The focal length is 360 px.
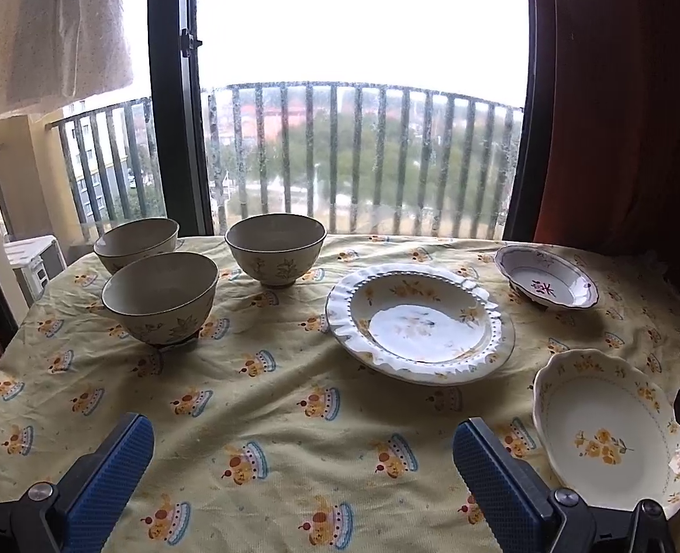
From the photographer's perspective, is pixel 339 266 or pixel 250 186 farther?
pixel 250 186

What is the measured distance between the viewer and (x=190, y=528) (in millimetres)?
186

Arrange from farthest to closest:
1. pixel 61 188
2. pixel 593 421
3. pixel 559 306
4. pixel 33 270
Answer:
pixel 61 188 → pixel 33 270 → pixel 559 306 → pixel 593 421

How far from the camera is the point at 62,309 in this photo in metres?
0.380

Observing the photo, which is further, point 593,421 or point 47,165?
point 47,165

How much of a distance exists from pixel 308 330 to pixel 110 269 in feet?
0.898

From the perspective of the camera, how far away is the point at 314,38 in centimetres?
60.2

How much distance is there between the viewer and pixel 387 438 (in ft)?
0.884

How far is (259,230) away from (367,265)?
0.162 metres

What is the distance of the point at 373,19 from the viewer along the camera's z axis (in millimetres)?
585

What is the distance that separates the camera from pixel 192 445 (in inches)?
9.53

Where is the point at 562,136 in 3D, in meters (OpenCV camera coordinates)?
(0.435, -0.280, 0.565)

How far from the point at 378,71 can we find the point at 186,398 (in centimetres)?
66.6

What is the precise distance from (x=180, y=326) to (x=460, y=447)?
0.278 metres

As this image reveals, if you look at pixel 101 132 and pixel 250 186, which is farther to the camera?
pixel 101 132

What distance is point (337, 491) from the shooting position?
0.227m

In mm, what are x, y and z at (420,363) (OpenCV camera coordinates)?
(72, 75, 306)

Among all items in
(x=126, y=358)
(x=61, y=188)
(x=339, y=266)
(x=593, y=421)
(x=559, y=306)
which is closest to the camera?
(x=593, y=421)

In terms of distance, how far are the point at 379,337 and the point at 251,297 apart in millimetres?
169

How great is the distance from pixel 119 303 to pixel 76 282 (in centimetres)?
19.8

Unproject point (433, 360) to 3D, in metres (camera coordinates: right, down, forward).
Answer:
(0.093, 0.081, 0.341)

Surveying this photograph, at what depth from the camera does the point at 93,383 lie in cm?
28.9

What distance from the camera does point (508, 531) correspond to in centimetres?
6.8
